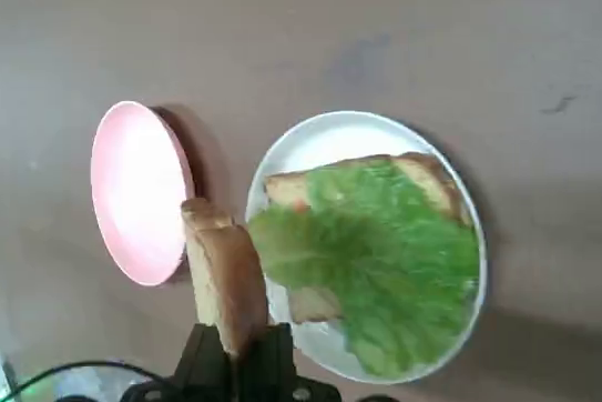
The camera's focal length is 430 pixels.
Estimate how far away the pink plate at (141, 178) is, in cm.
46.9
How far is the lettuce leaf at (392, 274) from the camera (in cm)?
25.3
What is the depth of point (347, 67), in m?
0.291
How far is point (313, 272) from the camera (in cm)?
27.9
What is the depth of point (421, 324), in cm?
23.9
